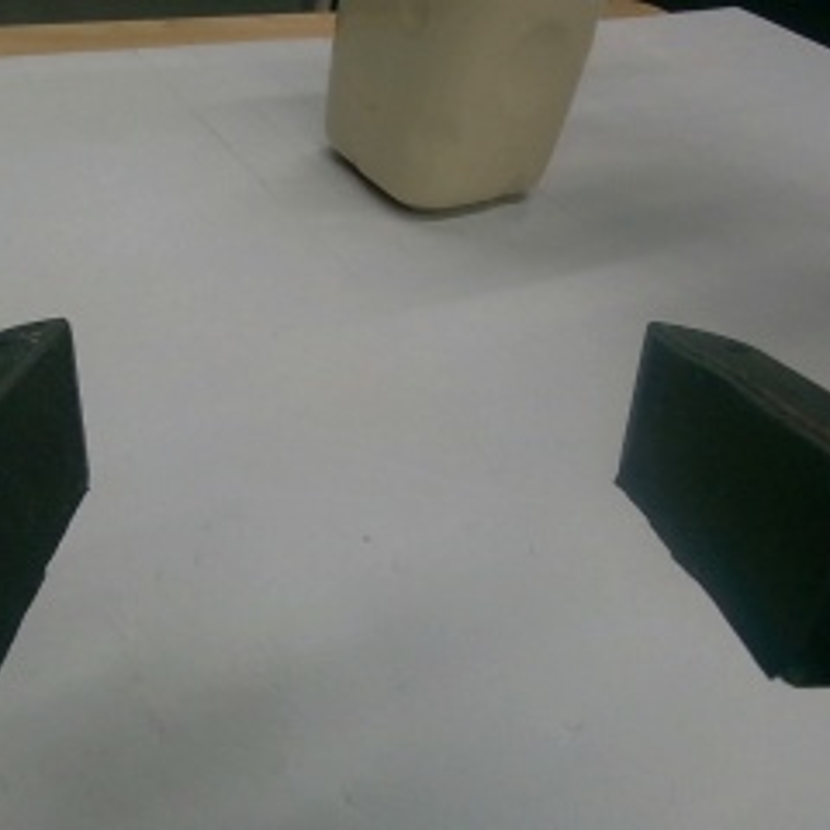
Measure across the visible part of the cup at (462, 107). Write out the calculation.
Real size: about 9.7 cm
Opposite edges: (326, 107), (568, 107)
Size in pixels = 568 - 326 = 242 px
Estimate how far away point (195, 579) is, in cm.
17.4
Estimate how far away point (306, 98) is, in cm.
38.1
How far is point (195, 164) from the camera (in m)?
0.316
